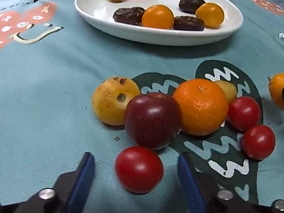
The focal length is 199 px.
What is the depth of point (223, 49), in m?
0.242
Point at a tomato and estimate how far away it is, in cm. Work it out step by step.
Position in the image: (139, 169)
Opposite edges: (118, 179), (160, 158)
Size in the image = √((160 − 118)² + (179 − 158)²) = 47 px
Actual size ≈ 2.8 cm
Distance = focal length × actual size / size in the image = 199 × 2.8 / 47 = 11.9 cm
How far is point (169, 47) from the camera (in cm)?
23.1
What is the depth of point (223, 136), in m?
0.156
